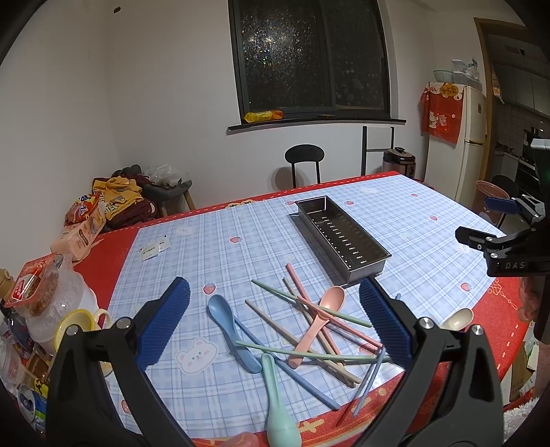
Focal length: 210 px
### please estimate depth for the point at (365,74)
It's 140 cm away.

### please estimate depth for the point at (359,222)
It's 52 cm away.

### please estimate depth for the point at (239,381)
It's 21 cm away.

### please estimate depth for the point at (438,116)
It's 132 cm away.

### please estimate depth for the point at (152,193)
It's 93 cm away.

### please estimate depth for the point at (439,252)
It's 37 cm away.

